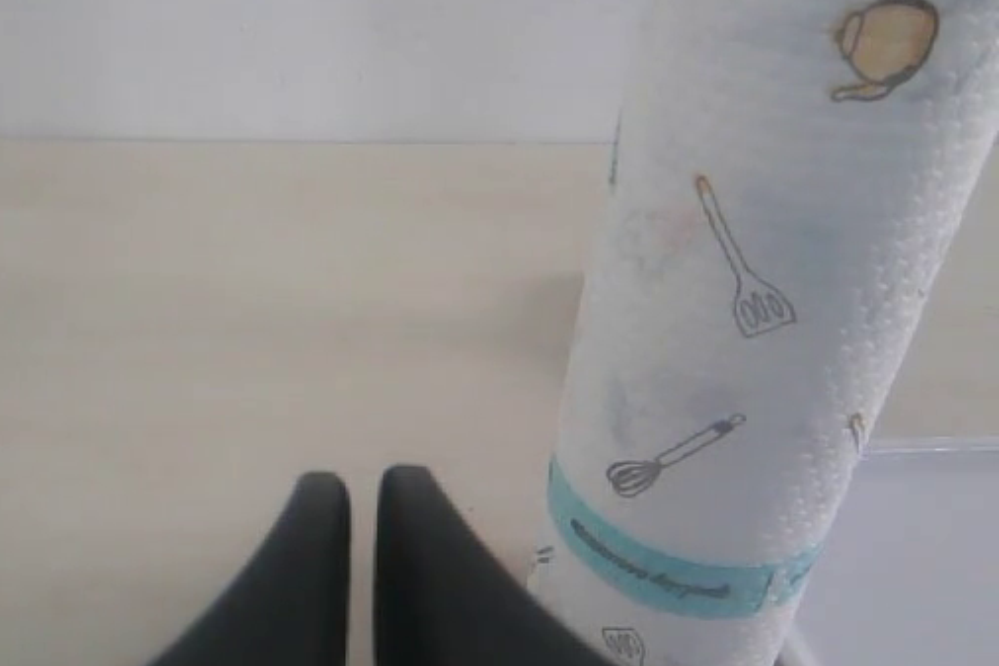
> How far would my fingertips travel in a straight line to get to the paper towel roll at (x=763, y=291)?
It's 0.133 meters.
